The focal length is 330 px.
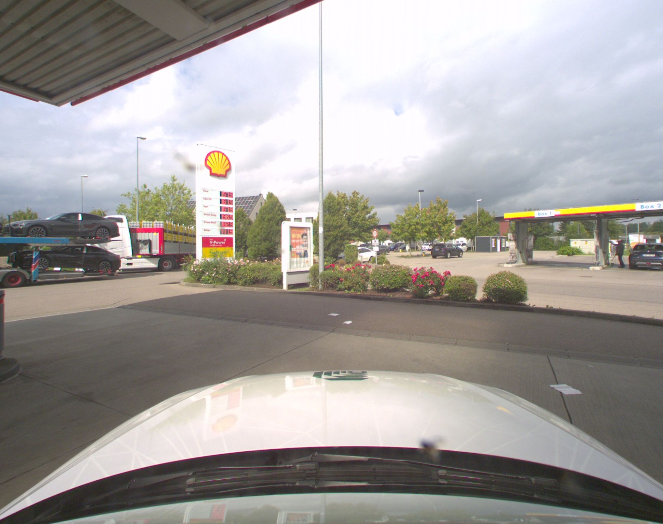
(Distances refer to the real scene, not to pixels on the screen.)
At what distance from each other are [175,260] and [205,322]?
19534mm

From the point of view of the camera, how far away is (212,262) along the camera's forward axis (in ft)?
48.6

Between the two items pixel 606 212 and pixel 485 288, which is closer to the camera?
pixel 485 288

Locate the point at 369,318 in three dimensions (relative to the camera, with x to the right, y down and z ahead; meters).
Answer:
(0.83, 1.20, 7.29)

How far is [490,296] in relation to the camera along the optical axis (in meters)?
8.61

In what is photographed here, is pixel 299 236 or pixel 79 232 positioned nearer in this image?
pixel 299 236

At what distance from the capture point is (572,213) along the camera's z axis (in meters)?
19.8

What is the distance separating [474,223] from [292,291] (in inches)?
1804

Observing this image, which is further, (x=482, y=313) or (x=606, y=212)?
(x=606, y=212)

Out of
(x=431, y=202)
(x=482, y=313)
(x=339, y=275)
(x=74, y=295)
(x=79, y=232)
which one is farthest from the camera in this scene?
(x=431, y=202)

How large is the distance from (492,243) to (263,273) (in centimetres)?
4315

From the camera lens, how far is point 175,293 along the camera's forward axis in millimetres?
12678

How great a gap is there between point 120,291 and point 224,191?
706 cm

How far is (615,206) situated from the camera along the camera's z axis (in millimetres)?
18349

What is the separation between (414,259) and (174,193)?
47.6m

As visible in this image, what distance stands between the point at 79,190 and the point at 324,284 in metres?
51.1

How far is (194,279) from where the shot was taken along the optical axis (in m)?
15.7

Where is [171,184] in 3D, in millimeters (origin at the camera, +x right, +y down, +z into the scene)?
(-29642, -14340, 61177)

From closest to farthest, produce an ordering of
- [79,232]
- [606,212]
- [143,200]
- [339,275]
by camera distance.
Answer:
[339,275]
[79,232]
[606,212]
[143,200]

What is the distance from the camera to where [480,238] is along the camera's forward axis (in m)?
49.2

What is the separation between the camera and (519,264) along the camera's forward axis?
23.5 meters

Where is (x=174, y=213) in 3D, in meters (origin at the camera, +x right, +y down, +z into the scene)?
(-28.14, -8.59, 59.17)

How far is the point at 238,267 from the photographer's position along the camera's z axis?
48.4ft
